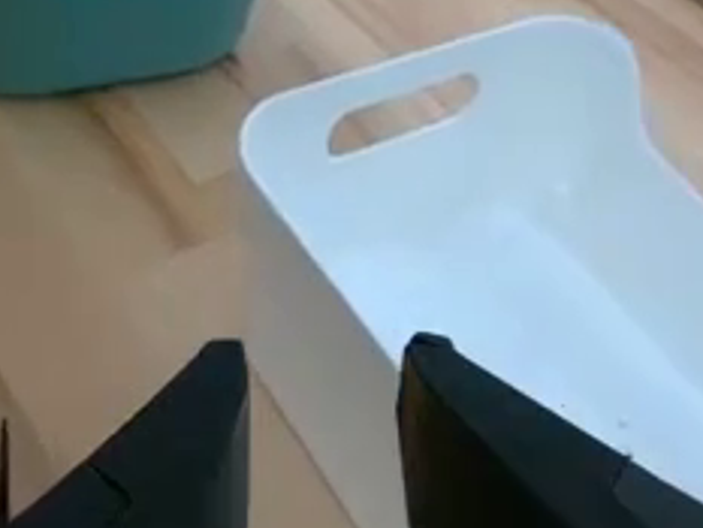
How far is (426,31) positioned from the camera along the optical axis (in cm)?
43.6

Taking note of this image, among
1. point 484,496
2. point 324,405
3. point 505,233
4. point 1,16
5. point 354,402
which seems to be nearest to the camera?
point 484,496

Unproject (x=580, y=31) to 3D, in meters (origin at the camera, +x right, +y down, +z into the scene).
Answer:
(0.071, -0.073, 0.313)

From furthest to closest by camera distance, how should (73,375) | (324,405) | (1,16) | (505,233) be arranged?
1. (505,233)
2. (1,16)
3. (73,375)
4. (324,405)

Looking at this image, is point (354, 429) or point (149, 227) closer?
point (354, 429)

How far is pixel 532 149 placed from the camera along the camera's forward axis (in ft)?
1.126

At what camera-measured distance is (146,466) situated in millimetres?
74

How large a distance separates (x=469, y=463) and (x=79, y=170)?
0.934 ft

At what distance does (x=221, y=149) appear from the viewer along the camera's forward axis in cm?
36.5

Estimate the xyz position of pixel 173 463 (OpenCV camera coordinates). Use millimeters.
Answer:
(-14, 15, 75)

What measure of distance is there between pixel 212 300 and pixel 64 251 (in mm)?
53

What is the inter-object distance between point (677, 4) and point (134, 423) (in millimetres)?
460

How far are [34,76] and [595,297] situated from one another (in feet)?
0.704

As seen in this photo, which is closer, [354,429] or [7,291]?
[354,429]

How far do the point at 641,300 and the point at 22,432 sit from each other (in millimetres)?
203

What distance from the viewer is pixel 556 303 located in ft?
1.123

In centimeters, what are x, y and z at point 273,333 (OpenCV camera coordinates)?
(-2.4, 2.0, 28.4)

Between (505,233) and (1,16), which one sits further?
(505,233)

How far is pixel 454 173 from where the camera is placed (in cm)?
33.4

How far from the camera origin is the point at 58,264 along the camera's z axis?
317 millimetres

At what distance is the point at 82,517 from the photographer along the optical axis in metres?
0.065

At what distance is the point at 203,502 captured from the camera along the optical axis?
6.9cm
